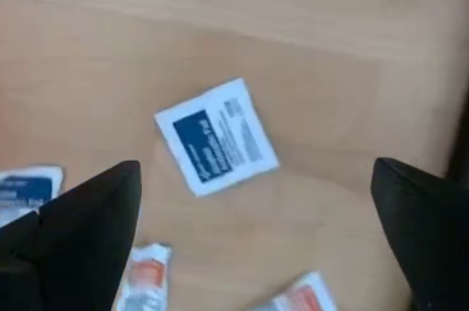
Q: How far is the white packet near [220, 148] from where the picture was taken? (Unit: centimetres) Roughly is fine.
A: 22
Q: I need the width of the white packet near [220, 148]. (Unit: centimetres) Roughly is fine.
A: 5
